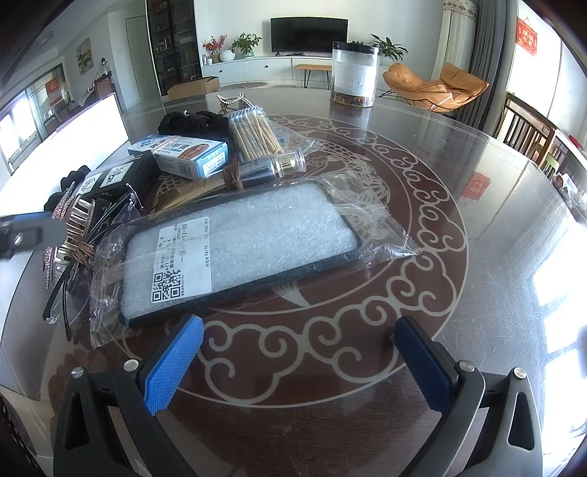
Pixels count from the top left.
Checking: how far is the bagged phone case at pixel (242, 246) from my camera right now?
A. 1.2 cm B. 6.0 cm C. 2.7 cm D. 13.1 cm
D. 13.1 cm
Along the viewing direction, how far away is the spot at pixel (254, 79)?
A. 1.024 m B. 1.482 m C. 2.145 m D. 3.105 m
C. 2.145 m
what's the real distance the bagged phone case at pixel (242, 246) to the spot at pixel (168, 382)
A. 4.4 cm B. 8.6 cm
B. 8.6 cm
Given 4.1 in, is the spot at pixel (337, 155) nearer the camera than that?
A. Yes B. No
B. No
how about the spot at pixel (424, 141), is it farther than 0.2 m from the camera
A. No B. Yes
B. Yes
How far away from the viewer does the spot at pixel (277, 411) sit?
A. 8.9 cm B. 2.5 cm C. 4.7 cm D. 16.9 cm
A. 8.9 cm
